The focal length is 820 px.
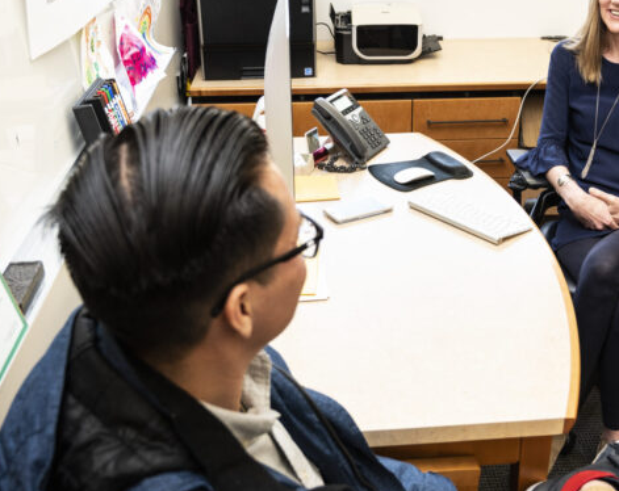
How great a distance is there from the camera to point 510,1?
11.4 ft

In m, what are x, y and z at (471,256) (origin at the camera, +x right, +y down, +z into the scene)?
(0.34, 0.02, 1.69)

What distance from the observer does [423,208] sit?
1.88 m

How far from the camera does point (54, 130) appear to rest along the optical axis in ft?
5.03

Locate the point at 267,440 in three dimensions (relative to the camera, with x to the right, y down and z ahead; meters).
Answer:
(-0.05, 0.25, 1.04)

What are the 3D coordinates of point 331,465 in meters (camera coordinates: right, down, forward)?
(0.03, 0.29, 1.10)

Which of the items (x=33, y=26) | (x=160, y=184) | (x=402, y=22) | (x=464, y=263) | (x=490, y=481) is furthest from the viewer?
(x=402, y=22)

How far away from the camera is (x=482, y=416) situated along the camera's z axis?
1.23m

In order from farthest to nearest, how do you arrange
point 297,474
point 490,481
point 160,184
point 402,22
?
1. point 402,22
2. point 490,481
3. point 297,474
4. point 160,184

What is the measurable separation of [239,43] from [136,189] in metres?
2.35

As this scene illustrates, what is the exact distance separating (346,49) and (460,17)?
0.64 m

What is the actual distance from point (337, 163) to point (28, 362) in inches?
45.5

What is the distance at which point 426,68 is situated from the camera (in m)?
3.10

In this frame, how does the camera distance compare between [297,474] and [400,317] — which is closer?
[297,474]

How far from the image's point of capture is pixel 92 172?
78cm

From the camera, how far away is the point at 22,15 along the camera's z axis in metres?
1.36

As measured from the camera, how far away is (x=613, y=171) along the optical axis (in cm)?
229

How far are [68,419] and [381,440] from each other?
0.57m

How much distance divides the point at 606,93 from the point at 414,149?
57cm

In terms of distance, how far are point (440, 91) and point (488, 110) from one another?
0.19 m

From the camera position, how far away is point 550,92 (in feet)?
7.76

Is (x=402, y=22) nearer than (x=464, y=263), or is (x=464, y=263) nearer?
(x=464, y=263)

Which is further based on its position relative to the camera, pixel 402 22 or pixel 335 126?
pixel 402 22
